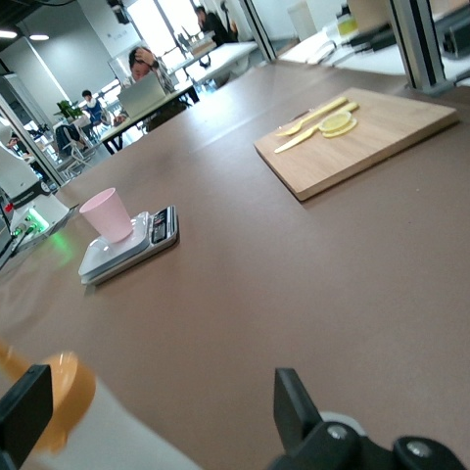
Q: To drag a selection box from the center of the bottle seen at column 92, row 433 to the center of the pink cup in top-origin pixel coordinates, would the y displacement be positive or negative?
A: negative
Q: The pink cup should sit in the middle of the final image. Adding canvas is not allowed, only trimming: which side, left or right?
A: right
Q: After mirroring the image top-to-bottom, is the scale seen at column 155, row 232 on the left or right side?
A: left
Q: Would taping a card over the right half of the image leave the pink cup mostly uncovered?
A: yes
Q: Does hugging the left side of the frame give less or more clearance from the cutting board seen at column 395, row 122 than hugging the right side?
A: more
